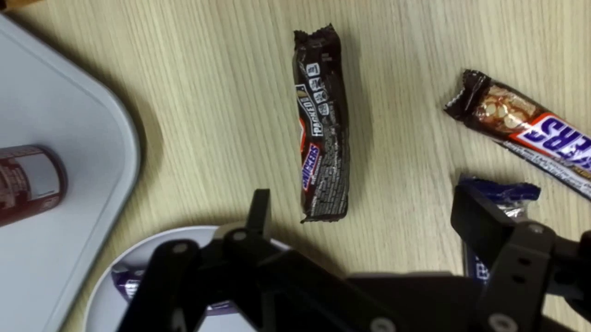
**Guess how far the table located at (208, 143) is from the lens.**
254 mm

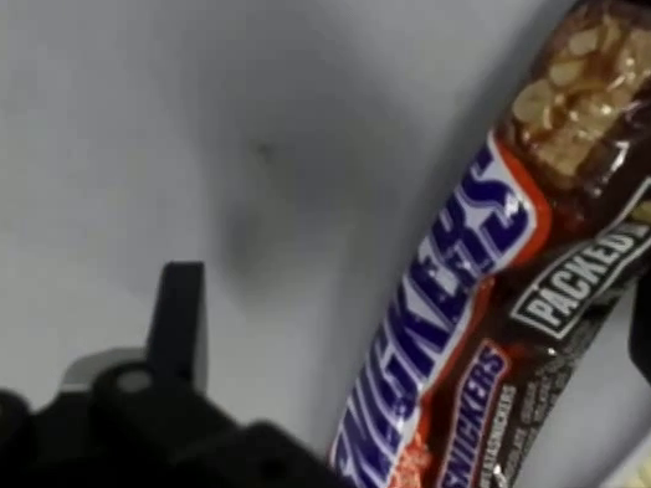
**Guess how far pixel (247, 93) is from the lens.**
164 mm

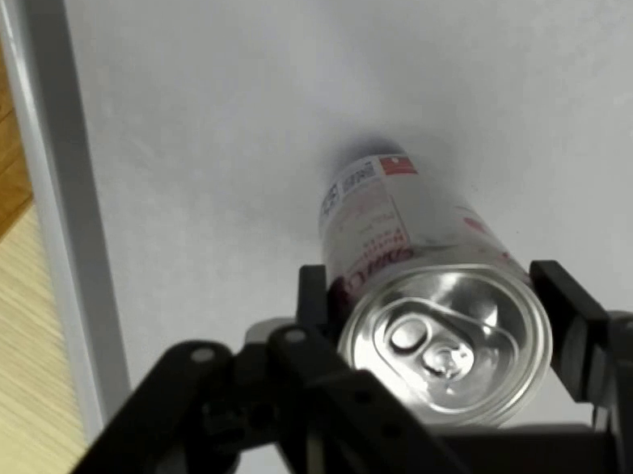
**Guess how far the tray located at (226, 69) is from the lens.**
238 mm

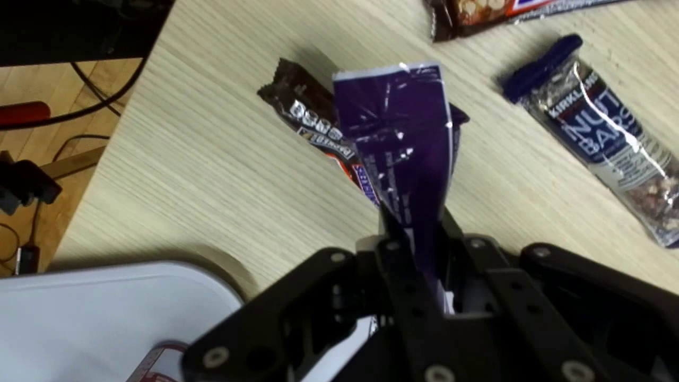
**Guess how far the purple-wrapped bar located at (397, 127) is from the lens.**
133 mm

